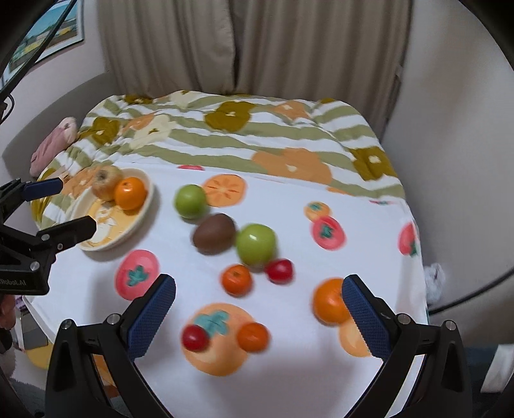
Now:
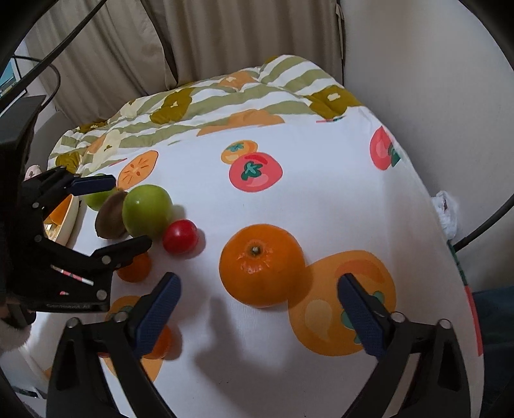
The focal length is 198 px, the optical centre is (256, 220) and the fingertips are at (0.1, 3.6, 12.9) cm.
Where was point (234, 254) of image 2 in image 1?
[325, 295]
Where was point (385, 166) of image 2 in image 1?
[405, 252]
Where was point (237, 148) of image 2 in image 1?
[316, 208]
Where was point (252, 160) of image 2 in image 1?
[326, 223]
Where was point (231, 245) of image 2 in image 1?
[321, 288]
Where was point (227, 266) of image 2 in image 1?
[319, 301]
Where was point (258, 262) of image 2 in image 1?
[338, 303]
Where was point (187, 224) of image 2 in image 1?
[289, 264]
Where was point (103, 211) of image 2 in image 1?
[209, 230]
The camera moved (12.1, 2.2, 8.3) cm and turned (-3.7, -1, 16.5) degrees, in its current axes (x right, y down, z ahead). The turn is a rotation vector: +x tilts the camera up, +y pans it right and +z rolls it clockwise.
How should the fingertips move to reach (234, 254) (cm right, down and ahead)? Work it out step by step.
Match in image 1: (325, 295)
Lens distortion: too large to triangulate
Estimated depth ≈ 12.5 cm
Right of the camera = (x - centre x) * depth / focal length = (234 - 256) * 12.5 / 198 = -1.4 cm
Down from the camera = (y - centre y) * depth / focal length = (254 - 220) * 12.5 / 198 = 2.1 cm
Offset = (right, down, depth) - fingertips = (-1.4, 2.1, 12.5) - (0.1, 3.6, 12.9) = (-1.5, -1.5, -0.4) cm
Would closing now pinch that exact spot? maybe
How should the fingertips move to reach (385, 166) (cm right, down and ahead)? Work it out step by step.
Match in image 1: (405, 252)
Lens distortion: too large to triangulate
Estimated depth ≈ 17.6 cm
Right of the camera ≈ 13.9 cm
Down from the camera ≈ -5.8 cm
Offset = (right, down, depth) - fingertips = (13.9, -5.8, 17.6) - (0.1, 3.6, 12.9) = (13.8, -9.4, 4.7) cm
Would closing now pinch that exact spot? no
